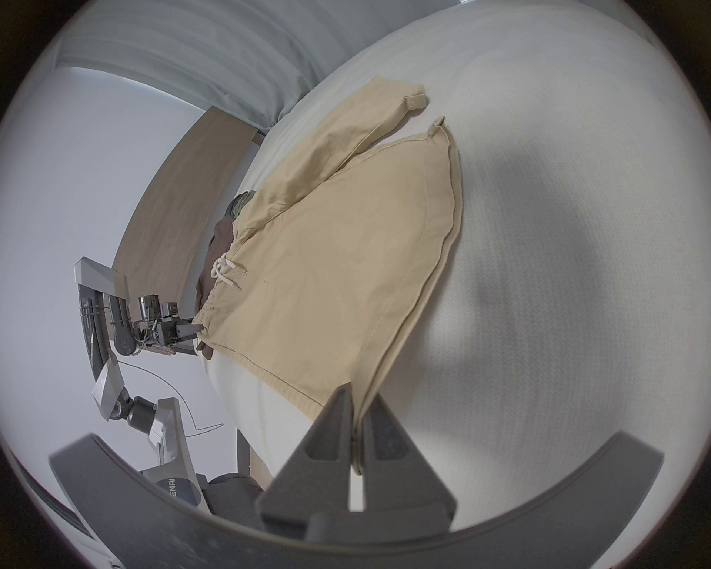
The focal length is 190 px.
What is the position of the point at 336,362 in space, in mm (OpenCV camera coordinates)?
(-13, 55, 132)

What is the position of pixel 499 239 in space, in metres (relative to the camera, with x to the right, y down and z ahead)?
(0.079, -0.025, 0.089)

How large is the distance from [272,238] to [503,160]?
28.1 centimetres

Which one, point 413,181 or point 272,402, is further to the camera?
point 272,402

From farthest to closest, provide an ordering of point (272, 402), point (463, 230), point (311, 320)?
point (272, 402)
point (311, 320)
point (463, 230)

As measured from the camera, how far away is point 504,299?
3.20 inches

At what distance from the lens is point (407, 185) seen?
134mm

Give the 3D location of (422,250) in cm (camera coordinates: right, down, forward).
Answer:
(4.1, -2.1, 11.2)

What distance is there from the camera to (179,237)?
0.735 metres

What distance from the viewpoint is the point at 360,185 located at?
0.170m

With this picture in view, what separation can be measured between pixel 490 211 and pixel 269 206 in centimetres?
28.3

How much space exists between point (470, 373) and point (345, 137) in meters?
0.241

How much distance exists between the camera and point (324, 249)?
17.6 centimetres

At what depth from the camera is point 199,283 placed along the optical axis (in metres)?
0.515

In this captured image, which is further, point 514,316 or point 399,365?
point 399,365

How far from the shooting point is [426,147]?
0.129 m

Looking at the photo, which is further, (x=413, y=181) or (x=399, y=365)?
(x=413, y=181)

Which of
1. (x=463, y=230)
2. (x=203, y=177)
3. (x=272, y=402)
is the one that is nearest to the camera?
(x=463, y=230)

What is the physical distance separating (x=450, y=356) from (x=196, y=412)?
124.9 cm

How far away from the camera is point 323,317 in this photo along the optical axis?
154mm

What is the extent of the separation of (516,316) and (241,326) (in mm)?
300

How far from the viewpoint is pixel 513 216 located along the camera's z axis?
85 mm

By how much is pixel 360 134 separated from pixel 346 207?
0.296 ft
